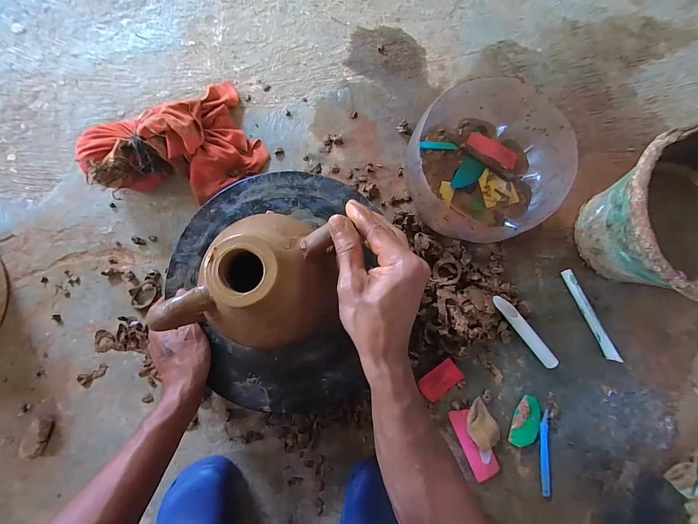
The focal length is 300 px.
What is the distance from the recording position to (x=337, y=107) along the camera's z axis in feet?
1.87

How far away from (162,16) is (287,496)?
2.929ft

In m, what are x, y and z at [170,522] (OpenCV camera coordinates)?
(-0.253, 0.371, 0.424)

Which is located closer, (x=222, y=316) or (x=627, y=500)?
(x=222, y=316)

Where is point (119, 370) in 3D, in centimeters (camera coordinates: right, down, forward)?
(-37.9, 17.8, 49.1)

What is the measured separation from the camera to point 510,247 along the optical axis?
1.793 ft

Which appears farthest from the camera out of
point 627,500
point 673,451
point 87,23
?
point 87,23

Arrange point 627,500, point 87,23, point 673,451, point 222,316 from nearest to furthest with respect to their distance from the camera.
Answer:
1. point 222,316
2. point 627,500
3. point 673,451
4. point 87,23

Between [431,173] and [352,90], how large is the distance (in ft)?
0.74

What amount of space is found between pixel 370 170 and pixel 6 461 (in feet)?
2.44

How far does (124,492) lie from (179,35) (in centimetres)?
72.4

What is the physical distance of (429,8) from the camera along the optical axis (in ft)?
2.00

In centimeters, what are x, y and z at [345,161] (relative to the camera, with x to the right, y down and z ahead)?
(-0.6, -18.7, 55.5)

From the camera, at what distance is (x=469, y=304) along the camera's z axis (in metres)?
0.49

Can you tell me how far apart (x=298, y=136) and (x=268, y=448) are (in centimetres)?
54.2

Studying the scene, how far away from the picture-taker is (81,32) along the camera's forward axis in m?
0.56

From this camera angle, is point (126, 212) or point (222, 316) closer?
point (222, 316)

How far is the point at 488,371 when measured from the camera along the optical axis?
511 millimetres

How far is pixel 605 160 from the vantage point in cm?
59.2

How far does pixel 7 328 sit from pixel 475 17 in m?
1.03

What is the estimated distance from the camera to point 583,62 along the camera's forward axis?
2.017 feet

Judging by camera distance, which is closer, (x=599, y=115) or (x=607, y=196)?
(x=607, y=196)

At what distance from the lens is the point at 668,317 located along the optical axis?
1.726 feet
